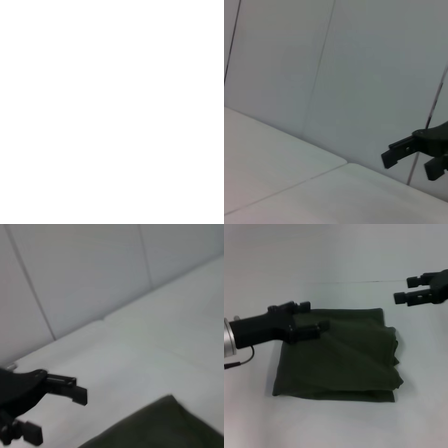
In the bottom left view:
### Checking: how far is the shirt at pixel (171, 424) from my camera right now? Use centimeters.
44.7

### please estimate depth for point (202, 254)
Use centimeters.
106.2

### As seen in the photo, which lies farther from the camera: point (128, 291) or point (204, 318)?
point (128, 291)

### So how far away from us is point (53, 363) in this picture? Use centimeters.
75.1

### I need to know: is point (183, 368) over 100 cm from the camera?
No

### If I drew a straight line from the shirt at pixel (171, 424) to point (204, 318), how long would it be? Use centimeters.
35.4

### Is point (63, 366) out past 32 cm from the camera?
Yes

